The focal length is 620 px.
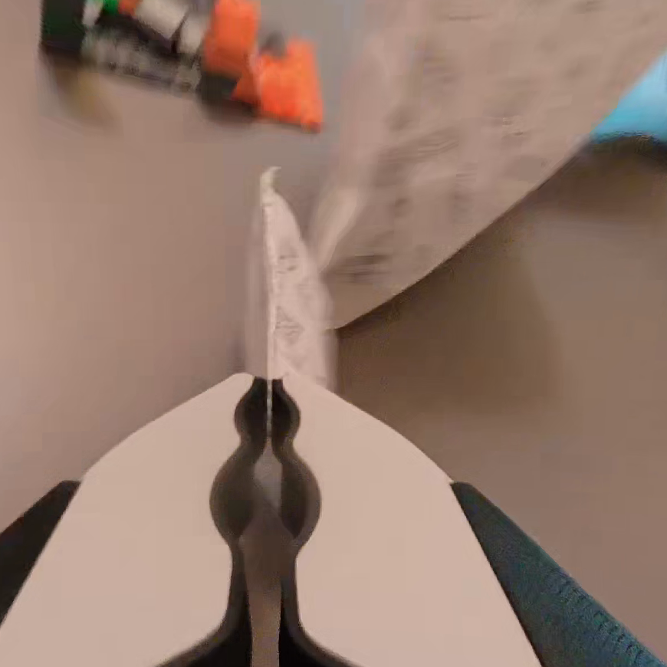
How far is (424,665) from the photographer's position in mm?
64

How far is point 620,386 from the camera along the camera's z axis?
0.35 meters

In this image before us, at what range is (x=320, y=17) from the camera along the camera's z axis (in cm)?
36.2

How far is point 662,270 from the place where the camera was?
1.398ft

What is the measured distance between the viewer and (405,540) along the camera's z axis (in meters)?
0.08

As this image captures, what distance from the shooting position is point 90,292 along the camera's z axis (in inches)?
8.58

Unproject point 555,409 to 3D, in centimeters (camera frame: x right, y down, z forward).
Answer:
(10.6, 4.1, 31.5)

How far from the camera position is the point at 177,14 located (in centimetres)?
27.9

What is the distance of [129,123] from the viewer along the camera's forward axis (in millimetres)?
263

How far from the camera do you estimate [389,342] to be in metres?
0.28
